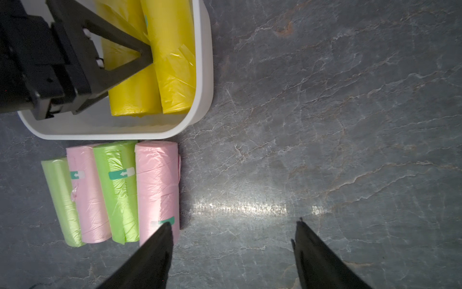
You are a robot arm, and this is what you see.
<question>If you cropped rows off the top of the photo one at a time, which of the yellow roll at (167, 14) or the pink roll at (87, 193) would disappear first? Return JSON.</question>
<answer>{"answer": "the yellow roll"}</answer>
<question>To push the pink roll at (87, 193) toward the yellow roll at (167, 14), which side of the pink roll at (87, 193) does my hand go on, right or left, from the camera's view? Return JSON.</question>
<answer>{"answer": "left"}</answer>
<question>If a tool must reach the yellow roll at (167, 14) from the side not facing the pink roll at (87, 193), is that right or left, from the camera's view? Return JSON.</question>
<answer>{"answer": "right"}</answer>
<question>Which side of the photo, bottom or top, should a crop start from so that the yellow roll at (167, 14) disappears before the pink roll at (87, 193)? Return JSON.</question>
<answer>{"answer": "top"}</answer>
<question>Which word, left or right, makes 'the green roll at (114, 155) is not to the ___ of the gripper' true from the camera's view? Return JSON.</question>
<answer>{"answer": "right"}</answer>
